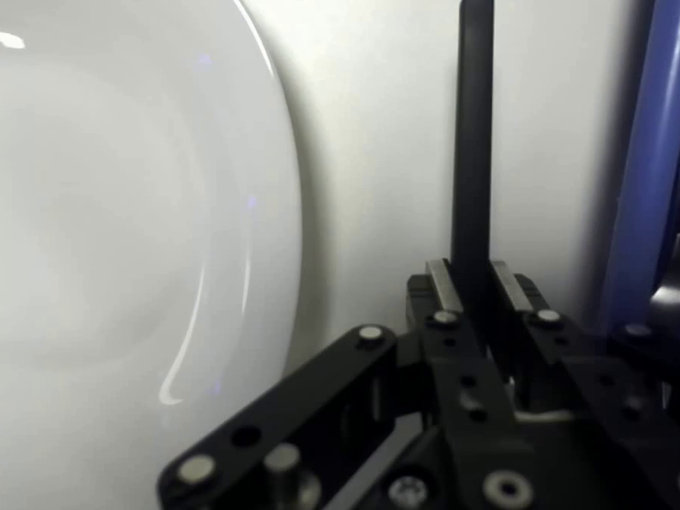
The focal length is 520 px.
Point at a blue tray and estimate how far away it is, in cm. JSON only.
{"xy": [656, 137], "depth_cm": 14.7}
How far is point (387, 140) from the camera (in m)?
0.19
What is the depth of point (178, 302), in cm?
19.5
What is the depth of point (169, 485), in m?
0.08
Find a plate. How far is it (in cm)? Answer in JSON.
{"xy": [64, 214], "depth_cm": 19.8}
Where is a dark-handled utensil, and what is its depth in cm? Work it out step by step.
Position in the image: (475, 130)
Opposite edges: (454, 151), (491, 152)
Span in the image = sqrt((491 - 454)^2 + (152 - 151)^2) = 37 px
Physical span: about 1.2 cm
Depth = focal length * physical span / span in the image = 520 * 1.2 / 37 = 16.9 cm
